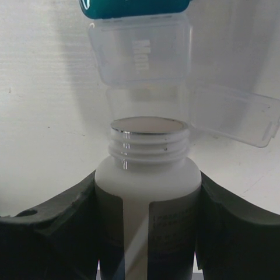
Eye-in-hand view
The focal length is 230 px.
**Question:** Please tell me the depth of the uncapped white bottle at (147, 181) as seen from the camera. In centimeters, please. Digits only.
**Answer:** 9.1

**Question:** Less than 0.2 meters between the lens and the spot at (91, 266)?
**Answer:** yes

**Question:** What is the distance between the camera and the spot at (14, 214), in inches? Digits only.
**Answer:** 11.5

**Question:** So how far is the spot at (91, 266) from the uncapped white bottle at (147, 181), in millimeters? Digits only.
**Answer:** 47

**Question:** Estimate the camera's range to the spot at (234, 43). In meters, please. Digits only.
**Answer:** 0.109

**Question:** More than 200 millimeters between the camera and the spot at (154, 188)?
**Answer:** no

